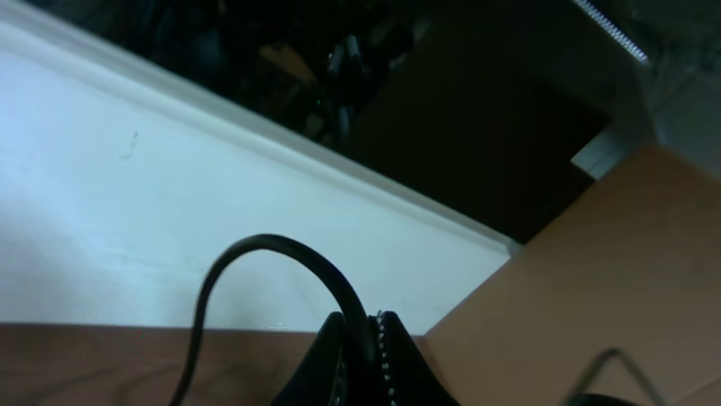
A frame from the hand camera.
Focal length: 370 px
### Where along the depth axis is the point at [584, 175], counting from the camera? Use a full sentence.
The distance from the camera to the point at [584, 175] is 101.0 cm.

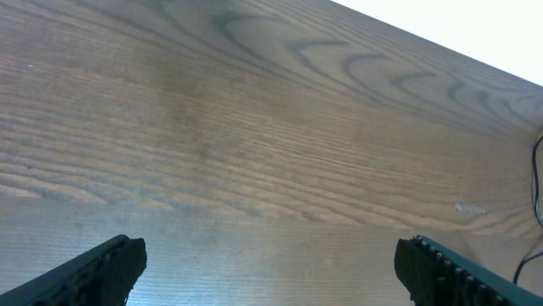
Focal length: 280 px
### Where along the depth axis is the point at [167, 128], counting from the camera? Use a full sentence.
The distance from the camera to the point at [167, 128] is 33.9 cm.

